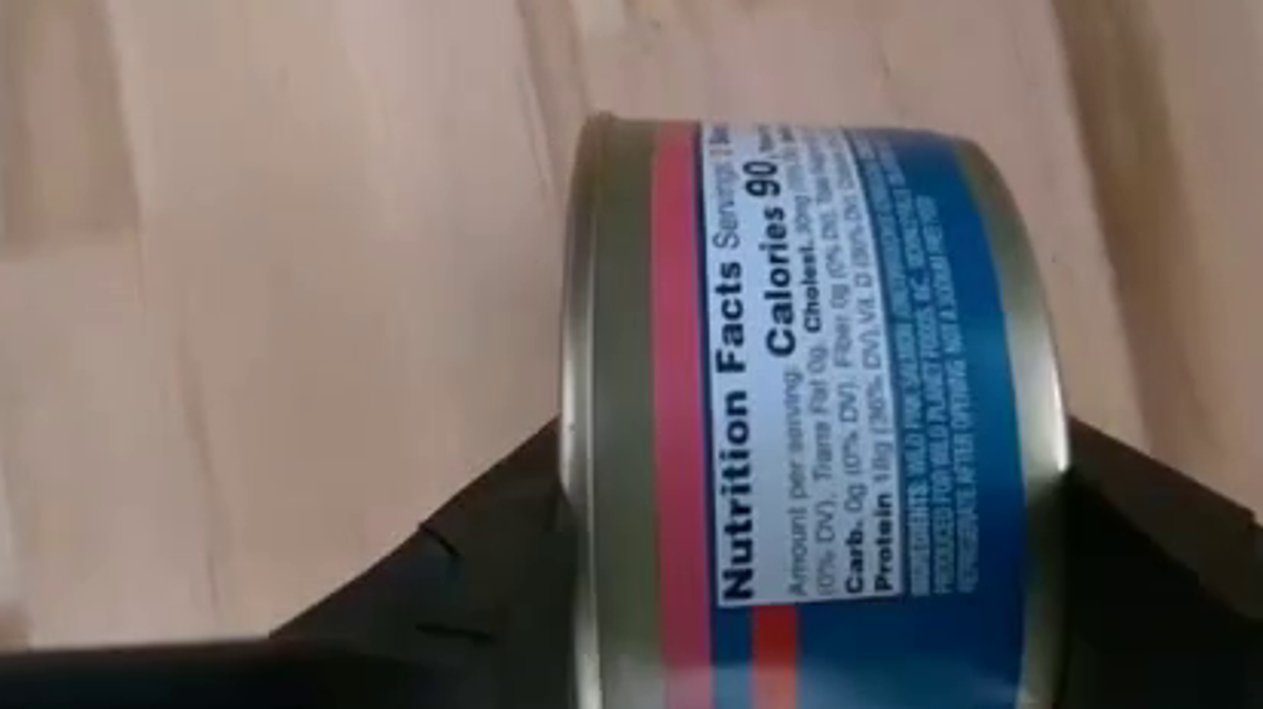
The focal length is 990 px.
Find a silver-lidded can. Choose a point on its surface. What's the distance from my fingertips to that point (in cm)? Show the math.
Where the fingertips would meet: pixel (824, 443), depth ≈ 10.9 cm
Silver-lidded can: pixel (814, 459), depth ≈ 8.2 cm
Forward = object depth − fingertip depth = 8.2 − 10.9 = -2.7 cm
Right of the fingertips ≈ -0.3 cm
Down from the fingertips ≈ -0.3 cm
Total distance = √(forward² + right² + down²) = √((-2.7)² + (-0.3)² + (-0.3)²) = 2.7 cm
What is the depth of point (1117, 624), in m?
0.076
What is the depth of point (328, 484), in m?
0.192
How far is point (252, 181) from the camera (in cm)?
19.5
